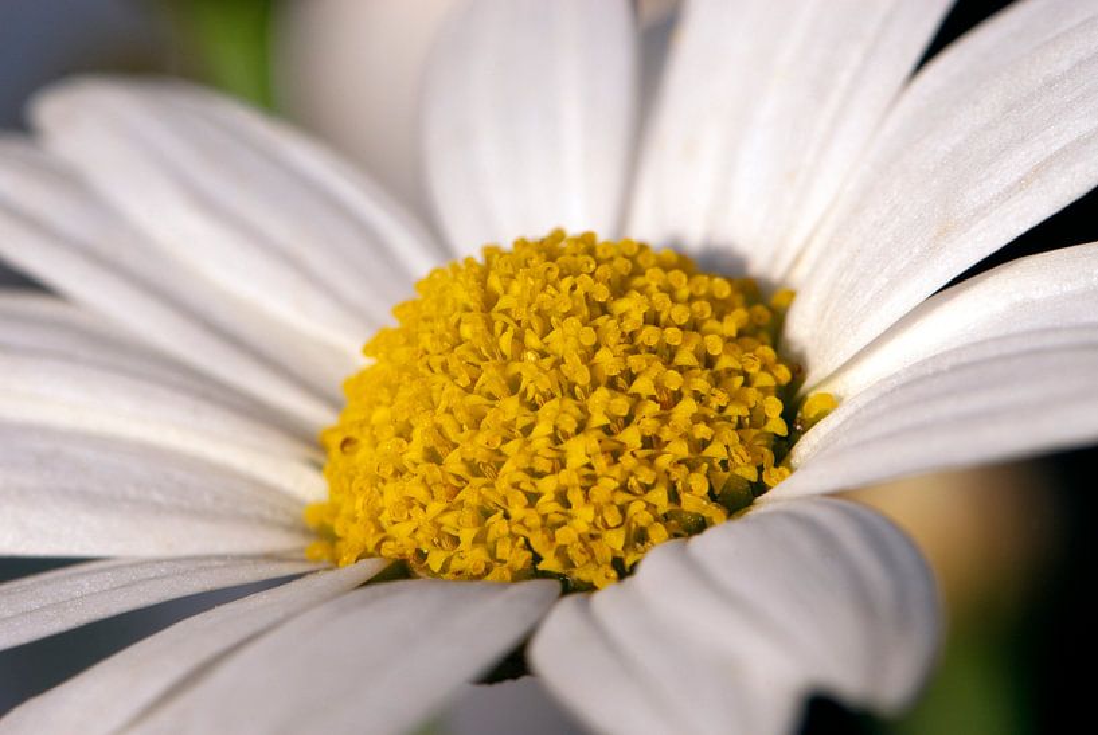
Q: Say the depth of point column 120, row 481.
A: Roughly 5.4 centimeters.
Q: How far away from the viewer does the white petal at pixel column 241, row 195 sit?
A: 6.2 centimeters from the camera.
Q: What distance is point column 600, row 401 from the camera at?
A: About 5.0 centimeters from the camera.
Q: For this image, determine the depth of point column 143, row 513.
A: About 5.3 centimeters from the camera.
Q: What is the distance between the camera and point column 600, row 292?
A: Depth: 5.2 centimeters.
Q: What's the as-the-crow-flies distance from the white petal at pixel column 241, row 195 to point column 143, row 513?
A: Just about 1.3 centimeters.
